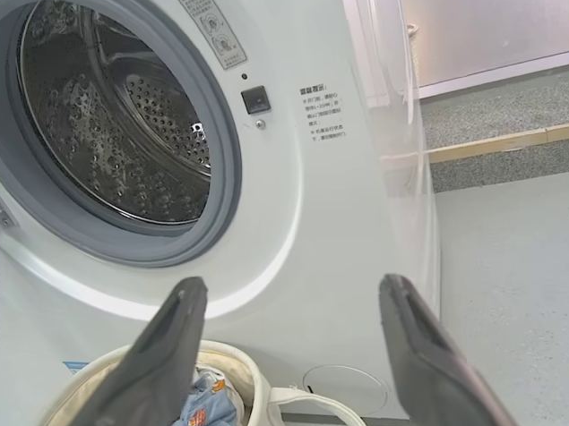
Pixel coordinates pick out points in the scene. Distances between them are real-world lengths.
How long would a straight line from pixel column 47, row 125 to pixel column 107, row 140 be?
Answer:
Approximately 13.2cm
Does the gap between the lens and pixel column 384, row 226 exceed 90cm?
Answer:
No
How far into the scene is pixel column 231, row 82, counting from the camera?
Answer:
Approximately 39.7cm
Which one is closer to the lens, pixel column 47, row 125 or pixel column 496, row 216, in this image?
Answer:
Pixel column 47, row 125
